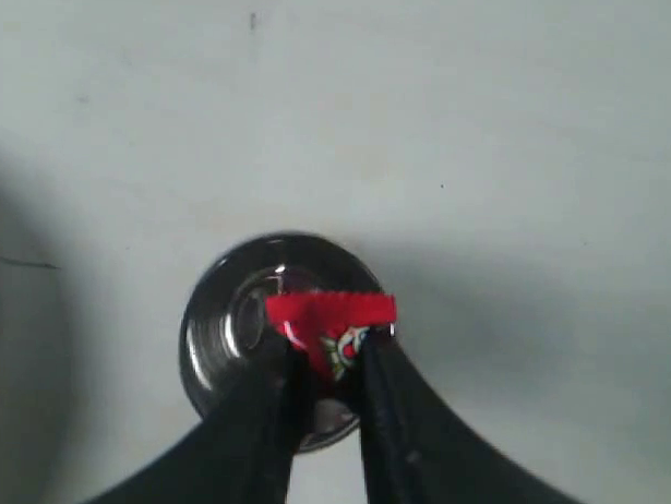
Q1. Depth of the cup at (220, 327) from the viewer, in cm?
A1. About 15.9 cm.

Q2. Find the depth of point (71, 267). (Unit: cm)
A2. 23.1 cm or so.

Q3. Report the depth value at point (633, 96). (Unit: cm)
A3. It's roughly 26.3 cm from the lens.

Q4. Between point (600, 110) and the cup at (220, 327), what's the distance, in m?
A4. 0.212 m

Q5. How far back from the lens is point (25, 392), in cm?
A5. The depth is 22.7 cm.

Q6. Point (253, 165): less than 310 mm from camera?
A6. Yep.

